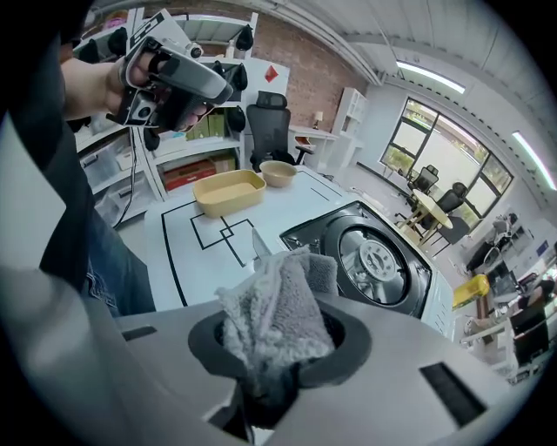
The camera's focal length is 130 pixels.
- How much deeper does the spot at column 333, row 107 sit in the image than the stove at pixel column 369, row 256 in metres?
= 2.23
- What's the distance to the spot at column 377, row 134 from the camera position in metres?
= 2.95
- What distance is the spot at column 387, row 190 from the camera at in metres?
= 2.84
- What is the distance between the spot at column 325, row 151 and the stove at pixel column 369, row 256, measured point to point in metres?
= 2.99
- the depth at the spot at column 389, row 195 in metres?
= 2.64
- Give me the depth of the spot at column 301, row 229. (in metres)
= 0.19
